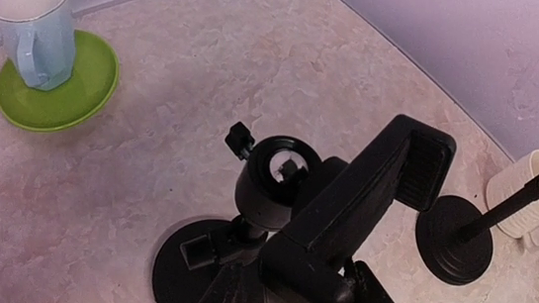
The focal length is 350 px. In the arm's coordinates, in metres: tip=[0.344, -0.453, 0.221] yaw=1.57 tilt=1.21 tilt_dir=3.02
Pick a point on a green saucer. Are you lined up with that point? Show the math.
Green saucer: pixel (58, 108)
Spot straight below the gripper: (294, 276)
Gap right in the picture ≈ -0.197 m
Gap up in the picture ≈ 0.185 m
Picture right, in the arm's axes = (cos(yaw), sin(yaw)) = (cos(1.57), sin(1.57)) = (0.001, 1.000)
Picture up, in the arm's axes = (-sin(yaw), cos(yaw)) = (-1.000, 0.001)
Move = gap right * picture right + gap up * picture up = -0.197 * (0.001, 1.000) + 0.185 * (-1.000, 0.001) = (-0.185, -0.197) m
Target = tip + move = (0.344, -0.453) + (-0.185, -0.197) = (0.159, -0.650) m
Length of the move = sqrt((-0.185)^2 + (-0.197)^2) = 0.270 m
Lined up (within 0.02 m)? 0.270 >= 0.02, so no
